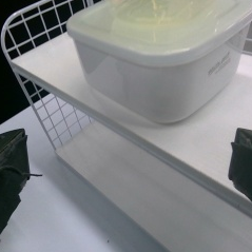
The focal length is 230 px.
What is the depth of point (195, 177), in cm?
14.8
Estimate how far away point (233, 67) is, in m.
0.179
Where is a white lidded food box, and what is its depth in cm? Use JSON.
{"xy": [160, 57], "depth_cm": 13.0}
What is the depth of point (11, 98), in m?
1.141
